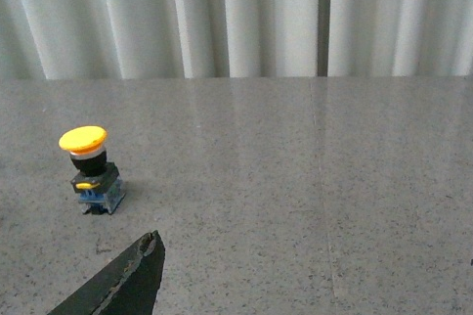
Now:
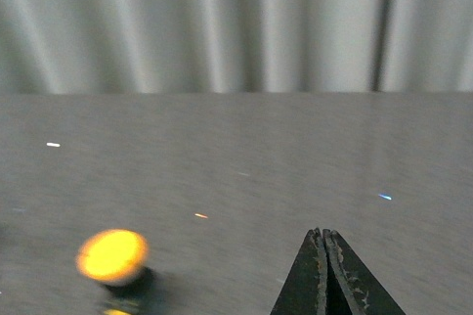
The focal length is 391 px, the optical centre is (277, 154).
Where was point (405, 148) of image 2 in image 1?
[336, 111]
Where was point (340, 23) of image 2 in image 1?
[288, 17]
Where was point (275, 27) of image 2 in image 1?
[233, 20]
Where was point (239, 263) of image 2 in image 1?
[184, 176]
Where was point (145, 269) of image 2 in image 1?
[103, 155]
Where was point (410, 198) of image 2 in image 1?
[331, 139]
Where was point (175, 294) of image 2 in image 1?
[129, 193]
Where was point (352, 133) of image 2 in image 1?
[294, 102]
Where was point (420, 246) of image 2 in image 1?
[330, 166]
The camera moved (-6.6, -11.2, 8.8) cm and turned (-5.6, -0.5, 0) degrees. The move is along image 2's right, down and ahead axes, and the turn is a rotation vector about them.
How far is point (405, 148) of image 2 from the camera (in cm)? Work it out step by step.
In image 1: (336, 111)
Lens distortion: small
Without the rotation = (336, 111) rotated by (5.6, 0.5, 0) degrees = (340, 72)
Shift in y = 72 − 148 = -76 px
Pixels from centre = 72 − 154 = -82 px
Depth = (focal length × move down − pixels from centre × move ahead) ÷ shift = (391 × (-11.2) − (-82) × 8.8) ÷ (-76) = (-4379.2 − (-721.6)) ÷ (-76) = -3657.6 ÷ (-76) = 48.1 cm
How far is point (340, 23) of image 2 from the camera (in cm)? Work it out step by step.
In image 1: (288, 17)
Lens distortion: small
Without the rotation = (288, 17) rotated by (5.6, 0.5, 0) degrees = (292, -28)
Shift in y = -28 − 23 = -51 px
Pixels from centre = -28 − 154 = -182 px
Depth = (focal length × move down − pixels from centre × move ahead) ÷ shift = (391 × (-11.2) − (-182) × 8.8) ÷ (-51) = (-4379.2 − (-1601.6)) ÷ (-51) = -2777.6 ÷ (-51) = 54.5 cm
